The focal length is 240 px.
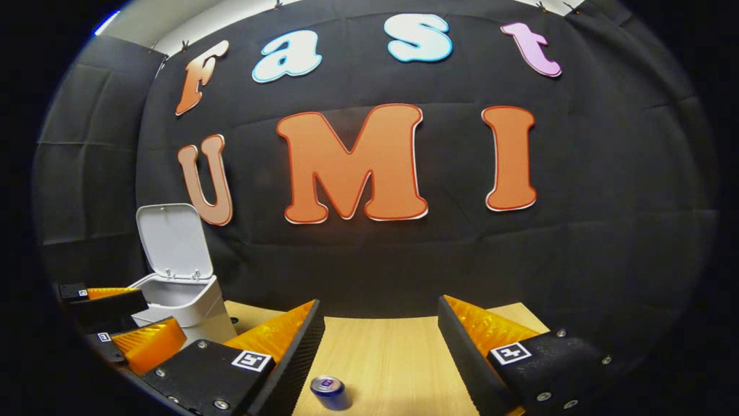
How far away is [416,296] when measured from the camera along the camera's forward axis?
0.59 m

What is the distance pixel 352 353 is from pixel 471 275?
1.261 feet

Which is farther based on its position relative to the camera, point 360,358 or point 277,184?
point 277,184

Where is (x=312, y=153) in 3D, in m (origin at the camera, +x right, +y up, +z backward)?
(-0.139, 0.149, -0.544)

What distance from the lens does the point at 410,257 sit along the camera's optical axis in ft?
1.85

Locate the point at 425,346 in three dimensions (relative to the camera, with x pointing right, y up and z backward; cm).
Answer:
(13.8, -39.5, -47.7)

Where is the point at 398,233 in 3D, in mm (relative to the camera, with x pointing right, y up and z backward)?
(69, -70, -552)

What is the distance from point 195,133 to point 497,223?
977 mm

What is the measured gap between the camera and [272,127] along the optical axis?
561mm

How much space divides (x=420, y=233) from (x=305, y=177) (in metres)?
0.32

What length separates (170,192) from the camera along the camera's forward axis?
63.1cm

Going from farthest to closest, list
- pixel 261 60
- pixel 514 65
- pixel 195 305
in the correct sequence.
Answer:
pixel 261 60 > pixel 514 65 > pixel 195 305

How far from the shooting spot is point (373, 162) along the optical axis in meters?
0.53

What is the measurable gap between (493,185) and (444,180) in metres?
0.13

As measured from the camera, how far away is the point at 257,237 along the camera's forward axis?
23.97 inches

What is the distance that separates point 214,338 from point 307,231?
38.0 cm

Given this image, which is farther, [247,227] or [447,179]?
[247,227]

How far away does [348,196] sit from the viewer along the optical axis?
1.782 feet

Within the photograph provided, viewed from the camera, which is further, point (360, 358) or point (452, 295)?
point (452, 295)

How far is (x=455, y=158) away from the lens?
50.8 centimetres

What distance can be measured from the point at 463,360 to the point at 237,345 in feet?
0.35

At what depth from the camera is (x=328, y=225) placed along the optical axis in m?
0.57

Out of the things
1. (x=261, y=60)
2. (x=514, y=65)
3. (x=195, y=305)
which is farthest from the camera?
(x=261, y=60)
